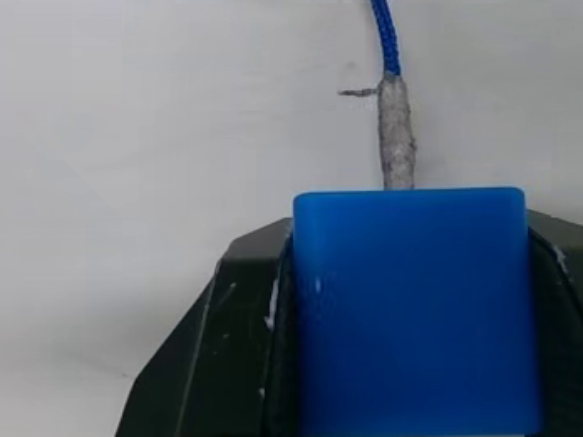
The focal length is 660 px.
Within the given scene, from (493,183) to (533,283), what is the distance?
28mm

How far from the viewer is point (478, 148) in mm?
102

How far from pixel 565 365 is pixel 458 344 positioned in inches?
0.51

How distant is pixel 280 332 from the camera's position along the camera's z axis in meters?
0.070

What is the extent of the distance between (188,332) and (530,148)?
0.206 feet

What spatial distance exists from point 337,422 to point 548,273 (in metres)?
0.030

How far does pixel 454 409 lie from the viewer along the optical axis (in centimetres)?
7.7

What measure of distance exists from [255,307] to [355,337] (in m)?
0.016

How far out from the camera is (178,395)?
0.212 feet

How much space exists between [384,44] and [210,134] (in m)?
0.032

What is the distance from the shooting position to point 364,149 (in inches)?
4.07

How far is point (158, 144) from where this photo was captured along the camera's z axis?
0.355 feet

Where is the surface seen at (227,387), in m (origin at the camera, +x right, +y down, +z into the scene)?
(-0.006, 0.016, 0.064)

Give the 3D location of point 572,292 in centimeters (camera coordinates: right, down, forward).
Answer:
(3.0, 0.8, 6.8)

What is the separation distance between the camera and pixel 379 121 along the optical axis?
103 mm

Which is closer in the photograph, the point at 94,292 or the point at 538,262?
the point at 538,262

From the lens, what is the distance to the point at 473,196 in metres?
0.079

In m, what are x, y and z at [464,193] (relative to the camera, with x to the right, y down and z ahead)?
(0.021, -0.003, 0.079)

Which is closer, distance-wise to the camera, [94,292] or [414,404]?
[414,404]

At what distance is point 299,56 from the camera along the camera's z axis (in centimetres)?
10.6

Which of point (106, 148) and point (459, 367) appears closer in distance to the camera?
point (459, 367)
